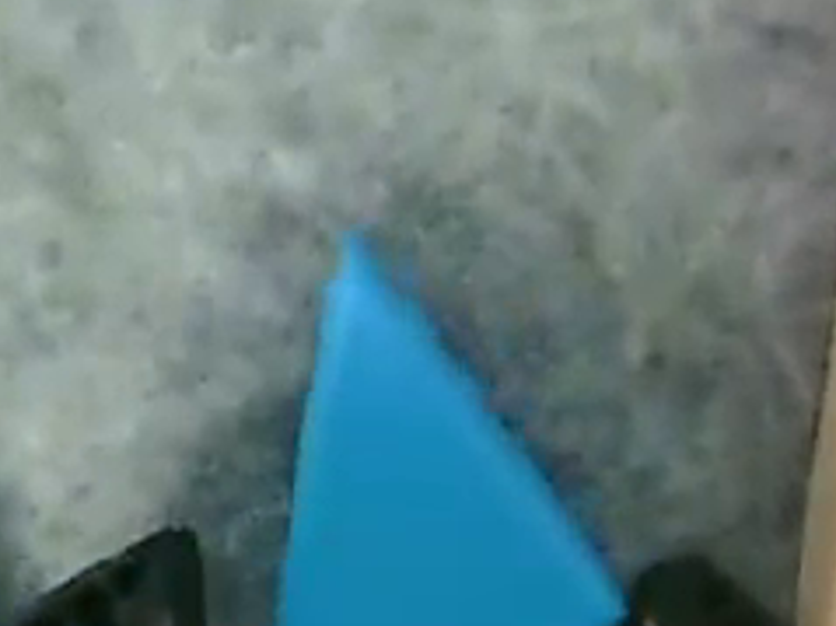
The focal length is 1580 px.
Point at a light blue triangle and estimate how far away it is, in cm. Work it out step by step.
Location: (445, 582)
Edge pixels: (293, 536), (615, 584)
Apparent size = √((615 - 293)² + (584 - 536)²) = 326 px
Actual size ≈ 2.4 cm
Depth = focal length · actual size / apparent size = 1580 · 2.4 / 326 = 11.6 cm
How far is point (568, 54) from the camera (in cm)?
12.2
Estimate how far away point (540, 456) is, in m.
0.132
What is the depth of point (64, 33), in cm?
12.6
